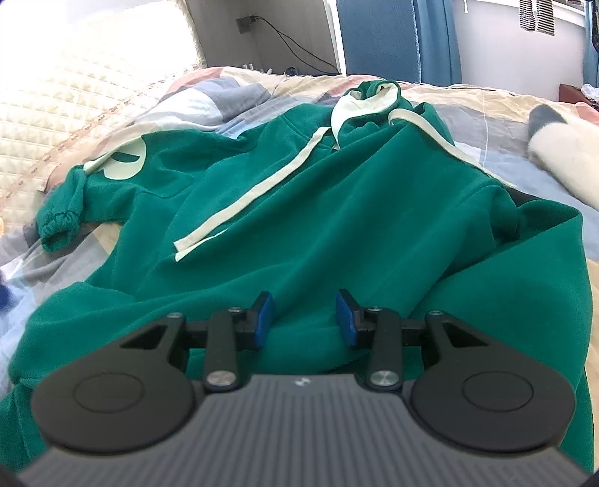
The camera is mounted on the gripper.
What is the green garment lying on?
Patterned bedding
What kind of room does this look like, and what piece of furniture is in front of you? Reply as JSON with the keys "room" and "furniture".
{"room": "bedroom", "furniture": "bed"}
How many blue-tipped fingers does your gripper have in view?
Your gripper has two blue-tipped fingers in view.
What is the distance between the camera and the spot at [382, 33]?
99cm
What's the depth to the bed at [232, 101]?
62cm
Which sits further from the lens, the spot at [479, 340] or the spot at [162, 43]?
the spot at [162, 43]
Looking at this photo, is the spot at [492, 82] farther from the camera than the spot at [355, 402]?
yes
